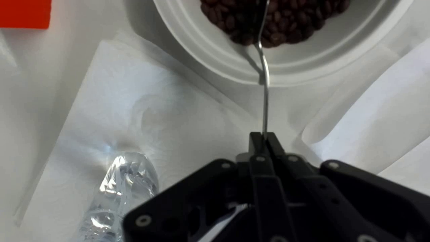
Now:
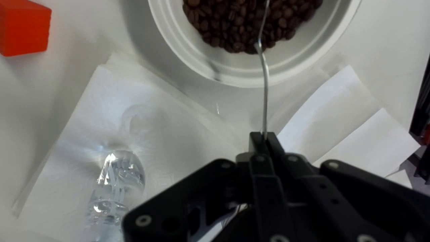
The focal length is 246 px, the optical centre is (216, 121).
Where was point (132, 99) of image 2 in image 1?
[143, 87]
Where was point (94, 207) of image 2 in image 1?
[93, 219]
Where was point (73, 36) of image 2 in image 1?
[77, 10]
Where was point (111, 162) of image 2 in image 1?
[118, 166]
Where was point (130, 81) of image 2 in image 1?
[141, 64]
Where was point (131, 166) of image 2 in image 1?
[142, 172]
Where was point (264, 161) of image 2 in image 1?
on the gripper
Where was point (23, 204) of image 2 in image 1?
[24, 212]
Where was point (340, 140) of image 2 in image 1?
[413, 146]
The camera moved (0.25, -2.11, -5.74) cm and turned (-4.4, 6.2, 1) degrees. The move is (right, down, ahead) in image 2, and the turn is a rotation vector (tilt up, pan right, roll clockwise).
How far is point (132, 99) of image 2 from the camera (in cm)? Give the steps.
Same point in image 1: (143, 87)
Lens distortion: small
Without the rotation = (143, 87) rotated by (4.4, -6.2, -1) degrees = (111, 67)
Shift in y = 67 - 99 = -32 px
Pixels from centre = 67 - 121 = -54 px
Depth = (focal length * move down - pixels from centre * move ahead) / shift = (246 * (-2.11) - (-54) * (-5.74)) / (-32) = (-519.06 - 309.96) / (-32) = -829.02 / (-32) = 25.9 cm
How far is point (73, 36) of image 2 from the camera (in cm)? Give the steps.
Same point in image 1: (77, 10)
Lens distortion: small
Without the rotation = (77, 10) rotated by (4.4, -6.2, -1) degrees = (30, -20)
Shift in y = -20 - 36 = -56 px
Pixels from centre = -20 - 121 = -141 px
Depth = (focal length * move down - pixels from centre * move ahead) / shift = (246 * (-2.11) - (-141) * (-5.74)) / (-56) = (-519.06 - 809.34) / (-56) = -1328.4 / (-56) = 23.7 cm
